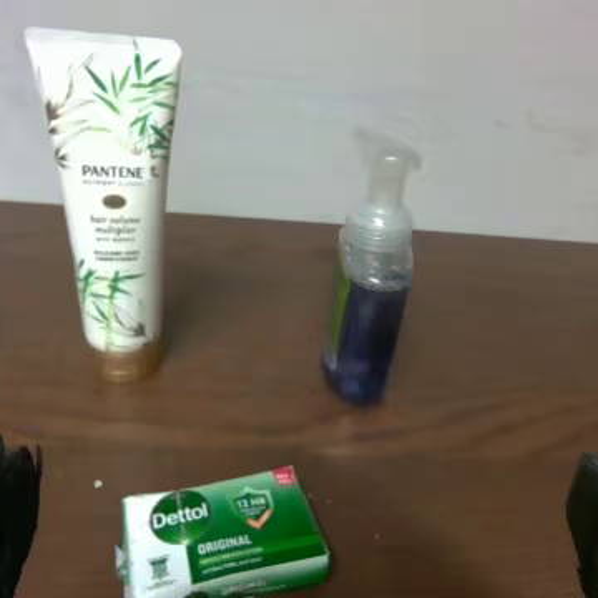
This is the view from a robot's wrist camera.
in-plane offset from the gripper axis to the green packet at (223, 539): 34 mm to the left; 121 mm down.
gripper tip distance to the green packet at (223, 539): 158 mm.
